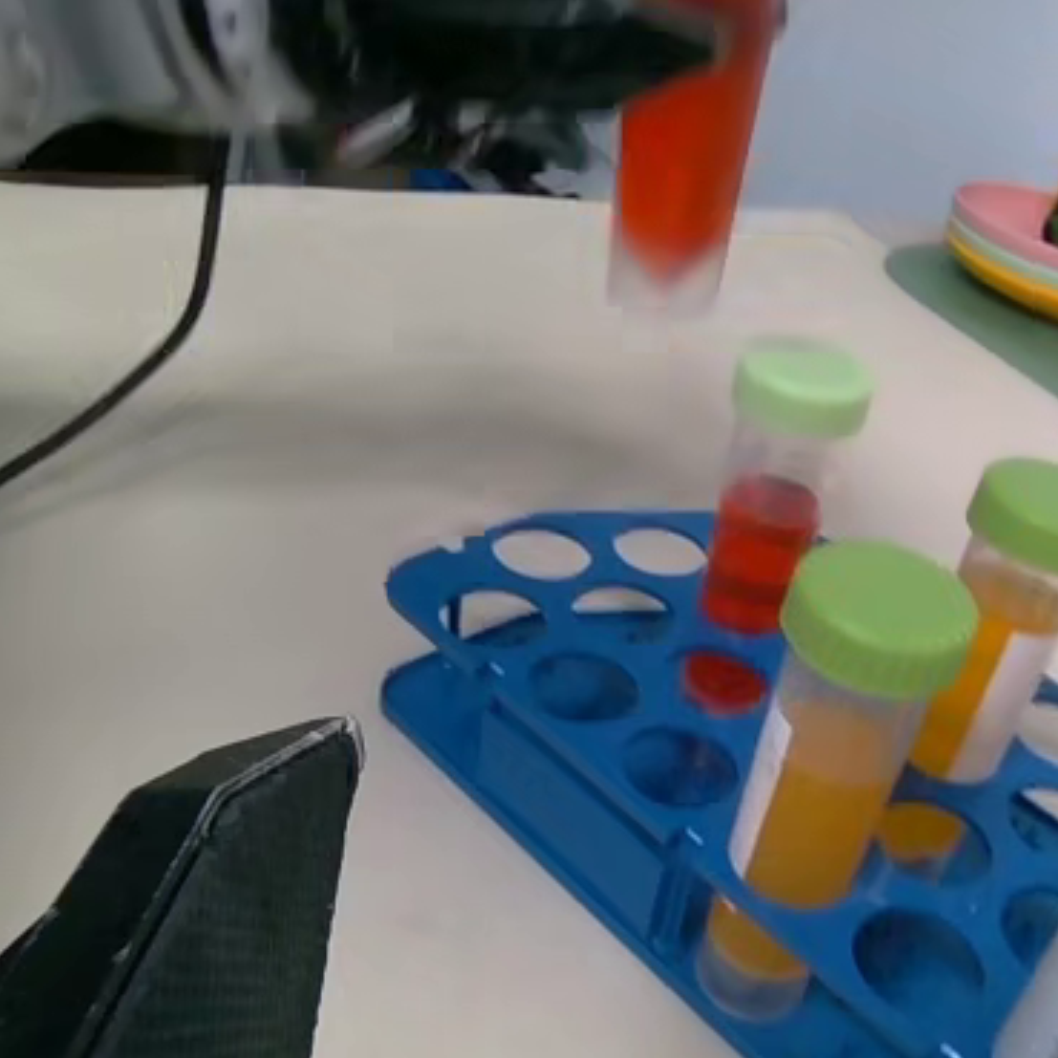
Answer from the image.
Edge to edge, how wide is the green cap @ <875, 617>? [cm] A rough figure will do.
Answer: approx. 3 cm
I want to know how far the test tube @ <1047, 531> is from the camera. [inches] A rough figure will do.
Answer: approx. 9 in
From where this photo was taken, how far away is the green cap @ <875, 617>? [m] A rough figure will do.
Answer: approx. 0.19 m
